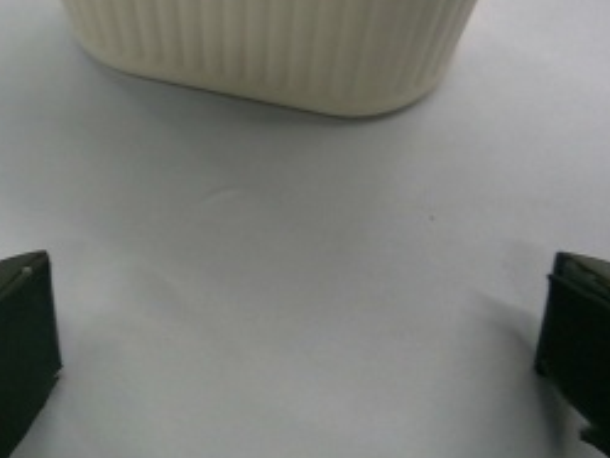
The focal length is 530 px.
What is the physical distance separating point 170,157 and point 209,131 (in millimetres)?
12

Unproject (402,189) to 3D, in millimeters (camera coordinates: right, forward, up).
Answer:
(21, 120, 9)

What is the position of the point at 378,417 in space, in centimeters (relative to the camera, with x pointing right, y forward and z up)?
(1.3, 9.7, -3.4)

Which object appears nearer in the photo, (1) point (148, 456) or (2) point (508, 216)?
(1) point (148, 456)

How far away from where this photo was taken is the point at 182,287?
10.6 centimetres

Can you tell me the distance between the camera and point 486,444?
3.82 inches

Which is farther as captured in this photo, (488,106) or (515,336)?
(488,106)

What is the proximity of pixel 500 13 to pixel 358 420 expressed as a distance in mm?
114

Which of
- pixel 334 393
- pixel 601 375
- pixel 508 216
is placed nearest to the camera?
pixel 601 375

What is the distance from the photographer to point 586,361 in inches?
3.15

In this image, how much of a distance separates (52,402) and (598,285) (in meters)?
0.092

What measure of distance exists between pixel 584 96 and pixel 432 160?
44 mm

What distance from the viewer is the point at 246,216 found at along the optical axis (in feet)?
0.376

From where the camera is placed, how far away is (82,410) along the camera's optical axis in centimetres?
9.3

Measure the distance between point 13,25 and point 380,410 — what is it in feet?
0.434

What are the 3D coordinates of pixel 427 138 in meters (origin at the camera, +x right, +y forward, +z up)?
(0.028, 0.128, 0.021)

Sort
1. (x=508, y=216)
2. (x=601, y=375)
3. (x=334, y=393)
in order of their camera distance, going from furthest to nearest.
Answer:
(x=508, y=216)
(x=334, y=393)
(x=601, y=375)

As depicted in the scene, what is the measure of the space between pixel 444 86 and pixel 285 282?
2.58 inches

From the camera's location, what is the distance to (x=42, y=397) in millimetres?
87

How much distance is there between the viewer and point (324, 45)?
0.359 ft

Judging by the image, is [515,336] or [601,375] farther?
[515,336]

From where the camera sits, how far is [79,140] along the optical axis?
0.120m

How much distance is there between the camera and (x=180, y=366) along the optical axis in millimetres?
98
